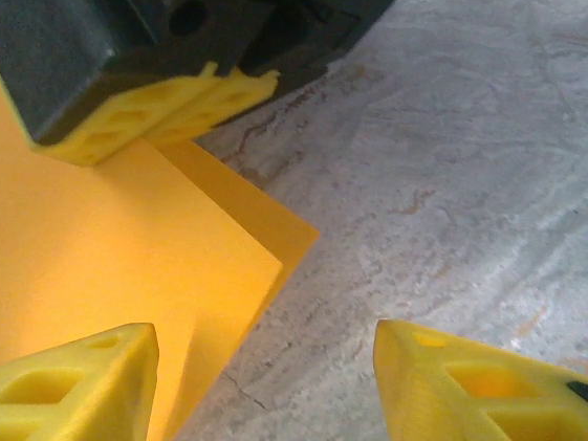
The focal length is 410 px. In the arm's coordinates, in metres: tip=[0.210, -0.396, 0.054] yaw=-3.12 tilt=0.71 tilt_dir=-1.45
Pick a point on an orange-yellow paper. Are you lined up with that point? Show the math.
Orange-yellow paper: pixel (44, 252)
Where the gripper would land if it went straight down: (273, 333)
Error right in the image ≈ -0.066 m
Error up in the image ≈ 0.023 m
Image right, in the arm's axes = (cos(yaw), sin(yaw)) = (cos(-3.12), sin(-3.12)) = (-1.000, -0.022)
Image up, in the arm's axes = (-sin(yaw), cos(yaw)) = (0.022, -1.000)
Move = error right * image right + error up * image up = -0.066 * (-1.000, -0.022) + 0.023 * (0.022, -1.000) = (0.067, -0.022) m
New position = tip + move = (0.210, -0.396) + (0.067, -0.022) = (0.277, -0.418) m
Length of the move = sqrt(0.067^2 + (-0.022)^2) = 0.071 m
Lined up (within 0.02 m)? 0.071 >= 0.02, so no
